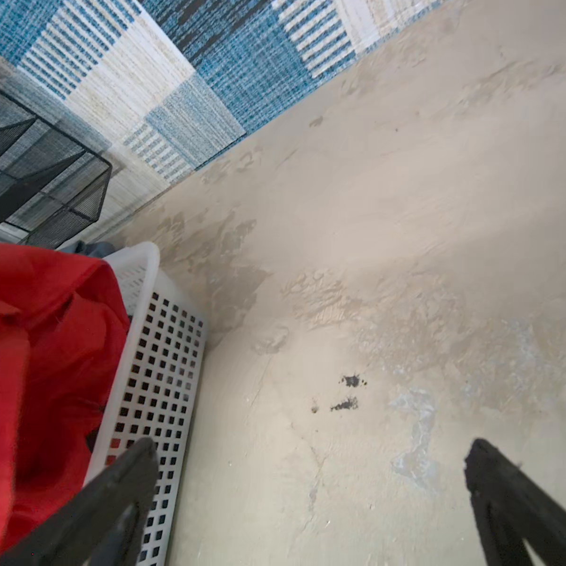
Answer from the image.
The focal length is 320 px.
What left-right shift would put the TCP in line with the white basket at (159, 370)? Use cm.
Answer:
left by 13.7
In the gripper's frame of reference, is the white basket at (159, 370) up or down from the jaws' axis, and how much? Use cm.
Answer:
down by 11.1
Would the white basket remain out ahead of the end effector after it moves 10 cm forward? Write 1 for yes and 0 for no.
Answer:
1
